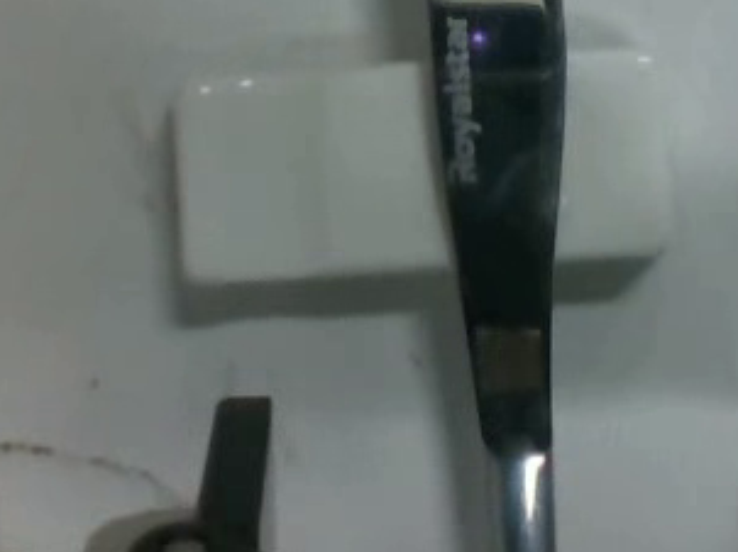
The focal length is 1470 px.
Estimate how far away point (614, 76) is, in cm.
20.6
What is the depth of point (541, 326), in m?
0.203
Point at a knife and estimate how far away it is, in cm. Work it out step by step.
Position in the image: (492, 54)
Edges: (438, 137), (563, 129)
Size in pixels = √((563 − 438)² + (137 − 129)²) = 125 px
Physical size ≈ 1.7 cm
Depth = focal length × physical size / size in pixels = 1470 × 1.7 / 125 = 20.0 cm
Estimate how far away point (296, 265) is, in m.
0.206
